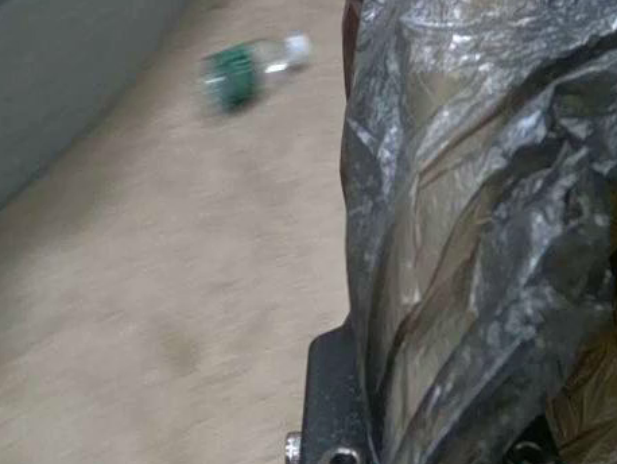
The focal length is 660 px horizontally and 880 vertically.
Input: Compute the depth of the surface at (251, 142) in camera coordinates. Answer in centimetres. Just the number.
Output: 89.6
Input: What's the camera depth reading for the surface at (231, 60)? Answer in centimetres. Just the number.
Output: 95.1
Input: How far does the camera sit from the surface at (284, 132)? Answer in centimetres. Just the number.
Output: 90.2
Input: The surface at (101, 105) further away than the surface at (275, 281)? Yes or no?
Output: Yes.
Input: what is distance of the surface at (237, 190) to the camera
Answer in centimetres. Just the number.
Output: 84.1
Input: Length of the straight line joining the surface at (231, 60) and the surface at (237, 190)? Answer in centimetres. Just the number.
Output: 18.2
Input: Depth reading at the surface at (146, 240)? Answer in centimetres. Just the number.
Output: 80.3
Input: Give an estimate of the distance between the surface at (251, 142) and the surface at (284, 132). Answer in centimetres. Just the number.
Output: 4.7
